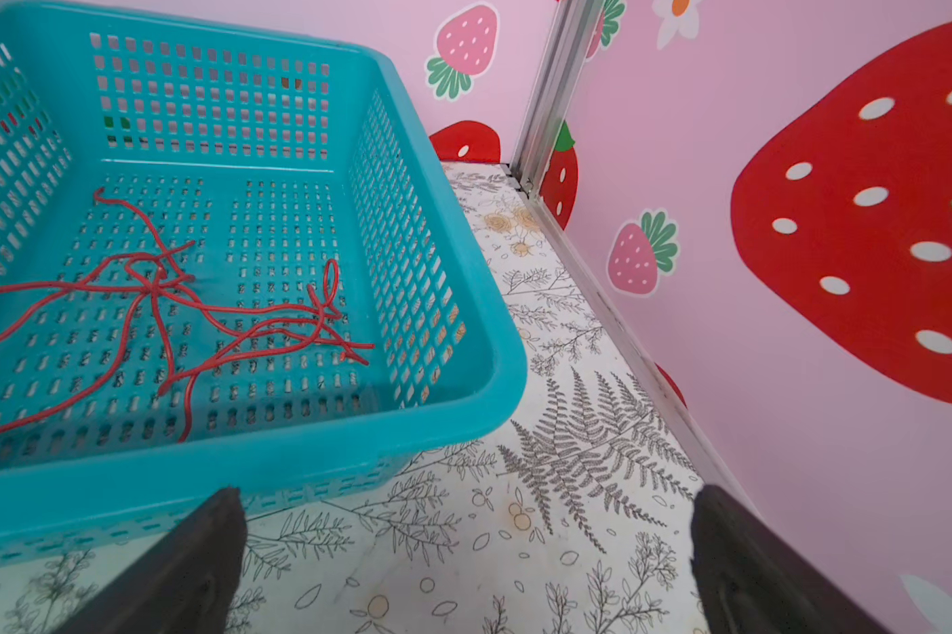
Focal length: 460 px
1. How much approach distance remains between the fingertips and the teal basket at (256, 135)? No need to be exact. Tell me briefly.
About 33 centimetres, forward only.
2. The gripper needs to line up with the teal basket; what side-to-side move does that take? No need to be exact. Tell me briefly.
That's 18 centimetres to the left.
